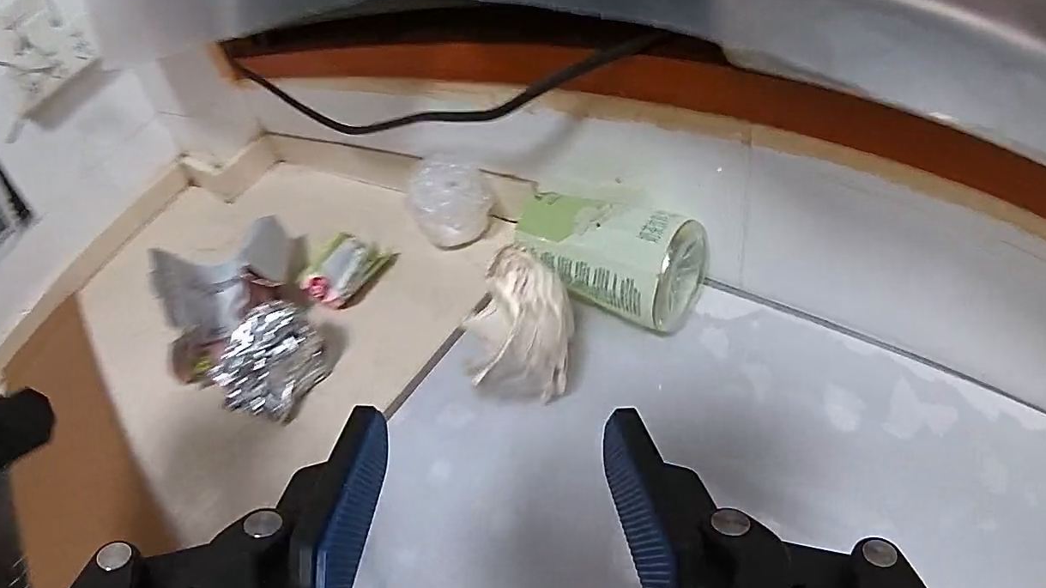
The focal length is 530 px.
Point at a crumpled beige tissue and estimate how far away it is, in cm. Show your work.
Location: (528, 340)
Edges: (469, 316), (573, 328)
Size in pixels = √((573 - 469)² + (328 - 316)²) = 105 px
Physical size ≈ 5.5 cm
Distance = focal length × physical size / size in pixels = 530 × 5.5 / 105 = 27.8 cm
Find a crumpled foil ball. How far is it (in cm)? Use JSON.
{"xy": [270, 361], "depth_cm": 31.8}
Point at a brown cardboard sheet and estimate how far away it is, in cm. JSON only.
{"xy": [73, 451], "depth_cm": 36.2}
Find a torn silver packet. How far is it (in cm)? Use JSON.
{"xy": [206, 297], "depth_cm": 42.0}
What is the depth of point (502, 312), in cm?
27.2
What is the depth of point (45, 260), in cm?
55.3
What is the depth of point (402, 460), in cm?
30.3
